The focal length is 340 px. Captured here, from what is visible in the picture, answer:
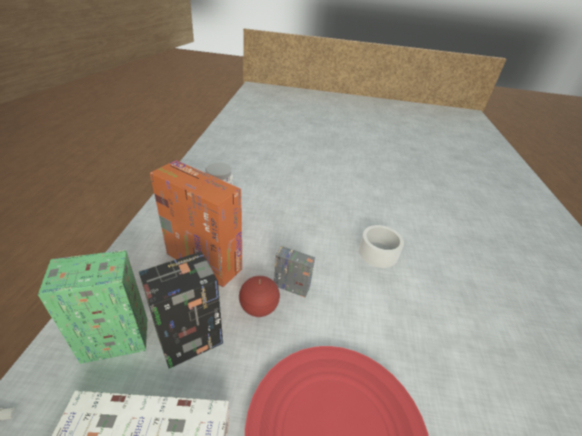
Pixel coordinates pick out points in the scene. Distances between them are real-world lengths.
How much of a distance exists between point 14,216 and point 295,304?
1.754m

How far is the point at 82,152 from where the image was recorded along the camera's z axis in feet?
7.349

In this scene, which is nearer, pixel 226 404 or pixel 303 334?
pixel 226 404

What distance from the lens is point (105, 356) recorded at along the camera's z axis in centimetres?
53.8

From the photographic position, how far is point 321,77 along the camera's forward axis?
1.656 metres

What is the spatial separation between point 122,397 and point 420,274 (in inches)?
23.72

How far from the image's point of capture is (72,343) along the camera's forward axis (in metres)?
0.499

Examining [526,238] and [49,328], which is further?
[526,238]

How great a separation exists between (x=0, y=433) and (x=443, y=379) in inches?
25.74

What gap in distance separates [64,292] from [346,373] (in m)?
0.428

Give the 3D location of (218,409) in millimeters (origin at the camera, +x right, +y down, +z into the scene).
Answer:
(-95, 250, 440)

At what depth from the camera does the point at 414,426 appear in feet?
1.594

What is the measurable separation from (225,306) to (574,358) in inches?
25.46

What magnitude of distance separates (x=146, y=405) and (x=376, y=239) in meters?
0.577

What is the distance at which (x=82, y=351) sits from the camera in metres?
0.515

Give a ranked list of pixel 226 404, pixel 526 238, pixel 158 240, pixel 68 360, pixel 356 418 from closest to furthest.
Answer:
pixel 226 404 → pixel 356 418 → pixel 68 360 → pixel 158 240 → pixel 526 238

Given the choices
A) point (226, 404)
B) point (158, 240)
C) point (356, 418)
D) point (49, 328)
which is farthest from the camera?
point (158, 240)

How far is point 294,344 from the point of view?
1.932 ft

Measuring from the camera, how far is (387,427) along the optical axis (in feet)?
1.614

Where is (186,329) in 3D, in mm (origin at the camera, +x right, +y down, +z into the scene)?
(-156, 167, 504)

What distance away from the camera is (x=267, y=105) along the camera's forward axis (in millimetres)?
1475

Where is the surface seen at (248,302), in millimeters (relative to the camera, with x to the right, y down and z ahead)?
(-74, 149, 588)

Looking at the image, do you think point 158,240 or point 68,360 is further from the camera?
point 158,240
